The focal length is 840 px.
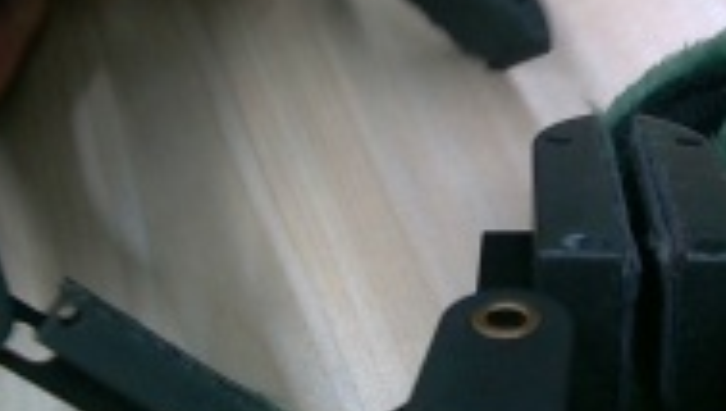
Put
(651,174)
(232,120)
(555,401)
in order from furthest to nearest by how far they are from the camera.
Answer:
(232,120), (651,174), (555,401)

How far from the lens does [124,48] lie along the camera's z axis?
205 millimetres

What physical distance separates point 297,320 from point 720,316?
0.10 metres

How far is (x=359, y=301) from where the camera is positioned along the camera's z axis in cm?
16.0

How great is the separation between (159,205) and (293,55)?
4.2 cm

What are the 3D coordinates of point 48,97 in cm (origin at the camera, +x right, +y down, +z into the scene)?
(-6.9, -2.5, 20.4)

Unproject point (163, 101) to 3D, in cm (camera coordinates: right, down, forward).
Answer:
(-4.3, -2.3, 19.5)

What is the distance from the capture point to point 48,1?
21.8 centimetres

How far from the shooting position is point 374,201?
0.17 metres

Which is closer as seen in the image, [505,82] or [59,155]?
[505,82]

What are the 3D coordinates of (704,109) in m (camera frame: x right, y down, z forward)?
(0.045, -0.012, 0.103)

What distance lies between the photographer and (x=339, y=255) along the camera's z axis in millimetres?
166

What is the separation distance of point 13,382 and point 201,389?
0.06 metres

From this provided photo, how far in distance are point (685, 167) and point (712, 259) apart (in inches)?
0.72

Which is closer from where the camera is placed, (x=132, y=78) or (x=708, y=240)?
(x=708, y=240)

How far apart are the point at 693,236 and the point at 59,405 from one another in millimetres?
131

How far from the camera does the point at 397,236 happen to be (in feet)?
0.54

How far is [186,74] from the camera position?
0.645 feet

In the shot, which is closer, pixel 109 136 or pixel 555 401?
pixel 555 401

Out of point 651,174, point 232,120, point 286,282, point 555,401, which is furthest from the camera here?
point 232,120

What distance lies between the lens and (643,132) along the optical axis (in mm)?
92

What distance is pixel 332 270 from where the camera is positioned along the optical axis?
0.17m
